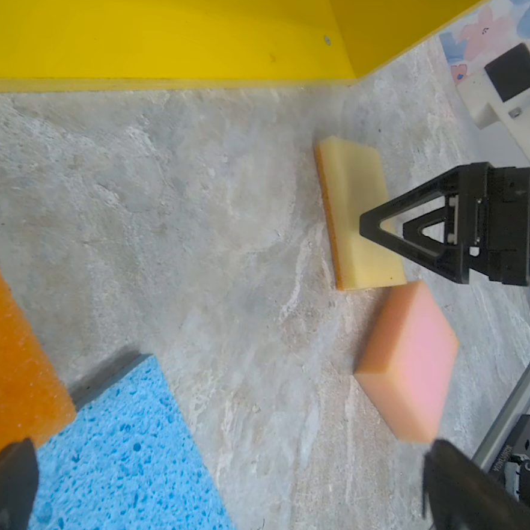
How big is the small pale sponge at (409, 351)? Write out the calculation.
True size ≈ 11.1 cm
Edges: (390, 427), (426, 285)
Size in pixels = √((426 - 390)² + (427 - 285)²) = 146 px
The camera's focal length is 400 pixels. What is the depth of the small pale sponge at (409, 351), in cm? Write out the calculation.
Depth = focal length · true size / size in pixels = 400 · 11.1 / 146 = 30.4 cm
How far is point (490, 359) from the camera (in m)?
0.46
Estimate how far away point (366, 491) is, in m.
0.29
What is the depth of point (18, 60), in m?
0.19
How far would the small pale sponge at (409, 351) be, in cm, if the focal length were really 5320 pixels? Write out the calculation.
Depth = focal length · true size / size in pixels = 5320 · 11.1 / 146 = 404.5 cm
